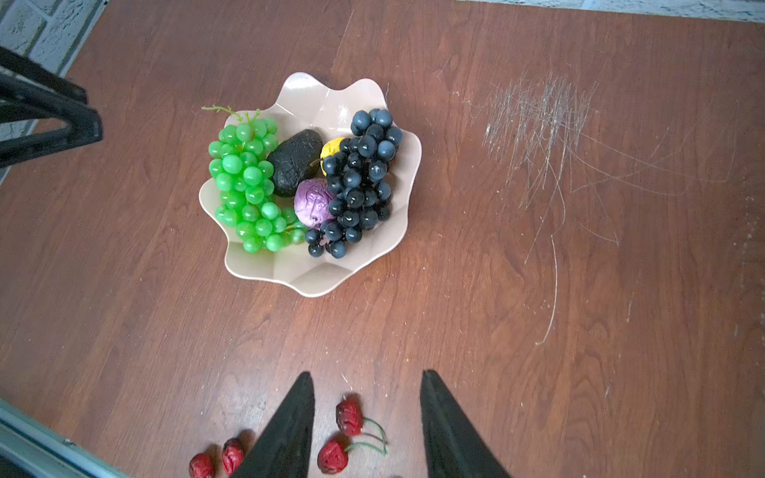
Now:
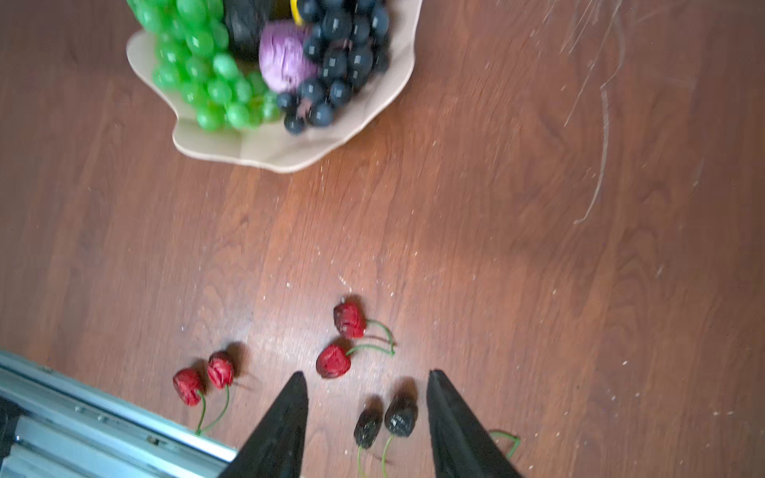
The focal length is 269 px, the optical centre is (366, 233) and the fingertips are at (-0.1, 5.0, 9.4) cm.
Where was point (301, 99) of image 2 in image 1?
[323, 235]
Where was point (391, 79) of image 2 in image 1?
[392, 225]
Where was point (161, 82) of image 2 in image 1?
[221, 218]
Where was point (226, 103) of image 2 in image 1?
[267, 234]
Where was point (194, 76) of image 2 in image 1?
[247, 217]
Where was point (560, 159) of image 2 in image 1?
[522, 290]
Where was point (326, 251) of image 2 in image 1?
[333, 351]
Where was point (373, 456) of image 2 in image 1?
out of view
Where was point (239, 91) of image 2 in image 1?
[277, 225]
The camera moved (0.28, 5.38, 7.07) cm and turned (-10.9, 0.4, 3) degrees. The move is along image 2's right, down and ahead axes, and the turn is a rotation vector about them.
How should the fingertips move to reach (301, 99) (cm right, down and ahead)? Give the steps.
Same point in image 1: (323, 235)
Lens distortion: small, but non-square pixels can throw off triangulation
Depth by eye ≈ 22.4 cm
Right of the camera ≈ -5.4 cm
Down from the camera ≈ -10.4 cm
From the fingertips = (right, down, depth) - fingertips = (-5.4, -10.4, 22.4) - (-0.1, 5.0, 9.4) = (-5.3, -15.4, 13.0) cm
Between the fingers? no
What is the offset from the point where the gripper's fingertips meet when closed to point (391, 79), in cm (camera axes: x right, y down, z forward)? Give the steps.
Same point in image 1: (392, 225)
Lens distortion: small, but non-square pixels can throw off triangulation
Depth by eye ≈ 20.3 cm
Right of the camera ≈ 1.9 cm
Down from the camera ≈ -10.9 cm
From the fingertips = (right, down, depth) - fingertips = (1.9, -10.9, 20.3) - (-0.1, 5.0, 9.4) = (2.0, -15.9, 10.9) cm
Between the fingers? no
